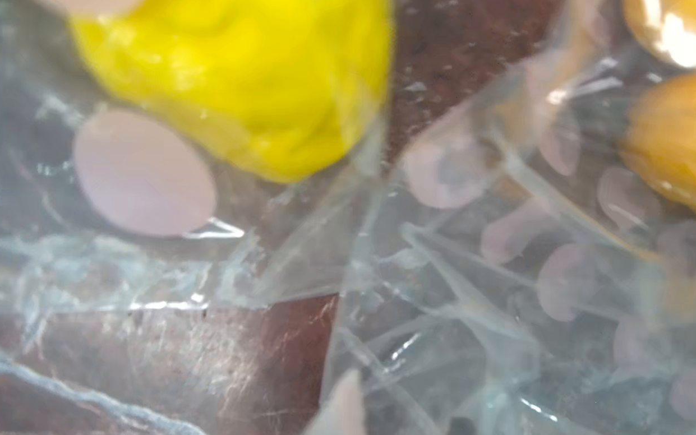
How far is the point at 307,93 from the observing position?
7.7cm

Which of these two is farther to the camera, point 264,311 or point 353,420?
point 264,311

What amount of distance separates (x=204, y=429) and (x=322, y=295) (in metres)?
0.053

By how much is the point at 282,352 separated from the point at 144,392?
0.137 ft

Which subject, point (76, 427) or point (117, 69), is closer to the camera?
point (117, 69)

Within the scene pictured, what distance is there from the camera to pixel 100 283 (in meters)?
0.125

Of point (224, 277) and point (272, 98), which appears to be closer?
point (272, 98)

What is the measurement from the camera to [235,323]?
0.418ft

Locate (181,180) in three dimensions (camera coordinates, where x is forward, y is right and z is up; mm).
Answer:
(83, -33, 7)

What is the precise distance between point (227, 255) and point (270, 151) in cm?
5.1

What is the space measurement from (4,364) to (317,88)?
0.121 metres

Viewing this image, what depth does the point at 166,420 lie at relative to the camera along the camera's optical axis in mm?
127

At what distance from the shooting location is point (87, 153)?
82 millimetres

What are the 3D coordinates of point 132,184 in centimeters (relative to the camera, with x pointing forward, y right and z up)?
(8.5, -4.3, 0.6)

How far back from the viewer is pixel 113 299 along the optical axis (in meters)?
0.126

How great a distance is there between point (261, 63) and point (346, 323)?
0.270 ft

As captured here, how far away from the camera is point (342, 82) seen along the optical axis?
0.259ft

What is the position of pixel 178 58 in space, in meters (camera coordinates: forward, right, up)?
(0.071, -0.029, 0.026)

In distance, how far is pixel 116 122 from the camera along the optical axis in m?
0.077

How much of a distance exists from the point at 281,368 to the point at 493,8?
13.6cm

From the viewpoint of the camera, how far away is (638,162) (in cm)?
10.7
